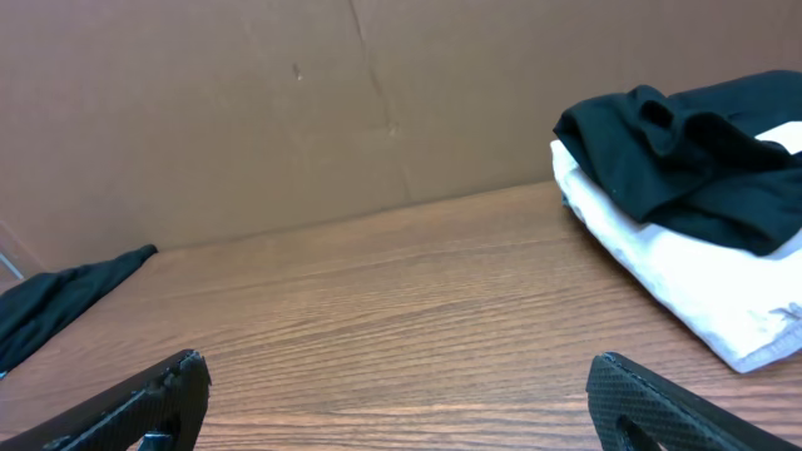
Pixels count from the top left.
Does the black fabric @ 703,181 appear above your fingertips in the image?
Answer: yes
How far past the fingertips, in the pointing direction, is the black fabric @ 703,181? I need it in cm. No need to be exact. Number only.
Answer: 22
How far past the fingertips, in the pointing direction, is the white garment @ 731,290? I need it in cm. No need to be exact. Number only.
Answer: 16
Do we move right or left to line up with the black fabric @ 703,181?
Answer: right
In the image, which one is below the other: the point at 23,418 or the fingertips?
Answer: the point at 23,418
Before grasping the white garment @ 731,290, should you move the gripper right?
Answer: yes
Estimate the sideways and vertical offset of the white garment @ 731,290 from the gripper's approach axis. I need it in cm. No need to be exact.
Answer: 22 to the right, 8 down
